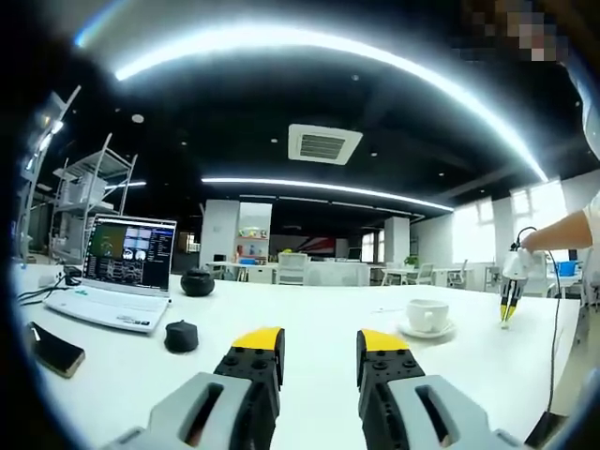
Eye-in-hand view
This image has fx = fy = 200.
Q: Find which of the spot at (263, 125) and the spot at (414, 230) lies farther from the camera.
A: the spot at (414, 230)
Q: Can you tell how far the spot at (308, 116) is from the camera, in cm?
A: about 212 centimetres
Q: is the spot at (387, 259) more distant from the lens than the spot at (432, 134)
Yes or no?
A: yes
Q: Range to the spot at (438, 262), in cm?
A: about 531 centimetres
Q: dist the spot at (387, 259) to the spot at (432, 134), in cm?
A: about 440 centimetres
